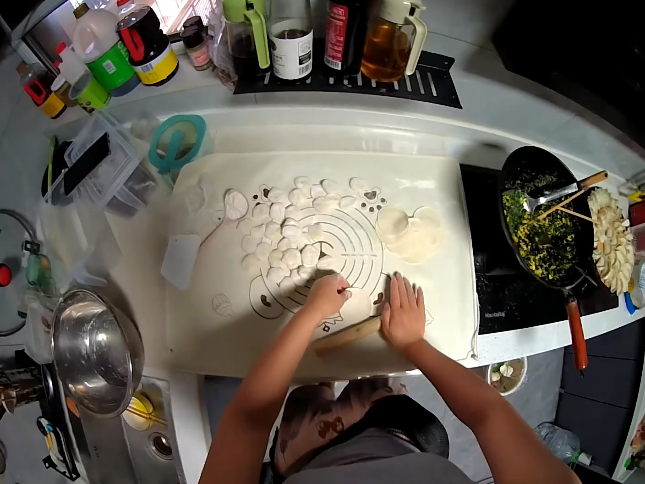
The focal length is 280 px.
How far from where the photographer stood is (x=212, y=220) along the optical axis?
1.959 feet

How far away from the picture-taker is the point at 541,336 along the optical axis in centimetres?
57.3

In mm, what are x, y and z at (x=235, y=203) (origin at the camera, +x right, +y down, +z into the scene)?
(-183, -83, 575)

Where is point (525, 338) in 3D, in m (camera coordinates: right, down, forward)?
(0.530, 0.248, 0.567)

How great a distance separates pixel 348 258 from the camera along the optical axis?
0.597 m

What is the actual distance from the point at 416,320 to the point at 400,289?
7.4cm

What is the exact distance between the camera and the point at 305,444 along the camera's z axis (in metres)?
0.408

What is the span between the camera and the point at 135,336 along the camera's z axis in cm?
48.8

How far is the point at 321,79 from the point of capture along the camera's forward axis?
43.0 cm

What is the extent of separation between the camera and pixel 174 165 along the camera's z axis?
551 millimetres

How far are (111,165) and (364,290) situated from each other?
65.3cm

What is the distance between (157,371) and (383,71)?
0.780 m

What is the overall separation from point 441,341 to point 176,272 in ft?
1.998

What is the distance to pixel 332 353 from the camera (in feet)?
1.754

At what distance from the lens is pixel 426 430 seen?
0.390 meters

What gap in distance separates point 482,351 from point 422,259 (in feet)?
0.898

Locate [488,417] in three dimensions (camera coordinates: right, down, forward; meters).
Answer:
(0.231, 0.244, 0.287)

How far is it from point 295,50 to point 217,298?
0.491 metres
